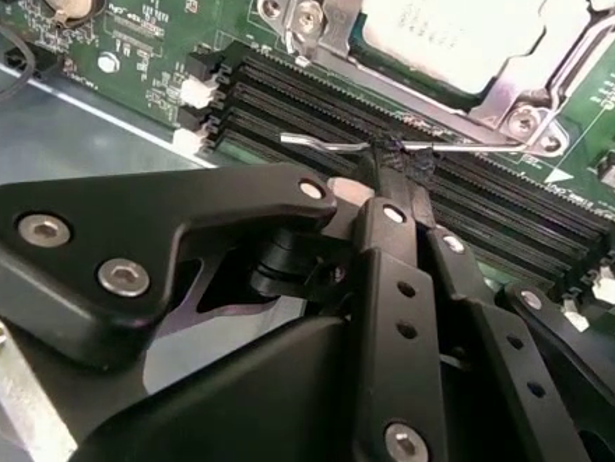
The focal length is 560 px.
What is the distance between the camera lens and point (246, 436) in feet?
0.211

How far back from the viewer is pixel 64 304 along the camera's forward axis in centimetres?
6.7

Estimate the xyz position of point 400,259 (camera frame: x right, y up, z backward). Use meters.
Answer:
(0.017, -0.005, -0.104)

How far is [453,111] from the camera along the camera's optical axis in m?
0.161

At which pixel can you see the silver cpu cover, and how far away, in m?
[524, 91], 0.152 m

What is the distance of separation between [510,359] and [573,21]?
94 millimetres

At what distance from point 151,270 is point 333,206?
0.154 ft

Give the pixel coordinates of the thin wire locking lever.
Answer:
(320,144)

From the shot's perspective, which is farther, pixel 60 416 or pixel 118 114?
pixel 118 114

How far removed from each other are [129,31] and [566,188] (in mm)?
154

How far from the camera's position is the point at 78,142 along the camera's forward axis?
0.650ft

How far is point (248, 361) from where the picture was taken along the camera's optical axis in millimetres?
74

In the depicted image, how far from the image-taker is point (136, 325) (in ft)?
0.226

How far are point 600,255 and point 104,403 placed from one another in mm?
158

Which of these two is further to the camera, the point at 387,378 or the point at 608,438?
the point at 608,438

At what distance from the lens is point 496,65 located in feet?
0.482

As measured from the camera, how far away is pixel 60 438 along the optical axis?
6.5cm

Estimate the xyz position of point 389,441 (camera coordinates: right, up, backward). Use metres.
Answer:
(0.009, -0.024, -0.062)
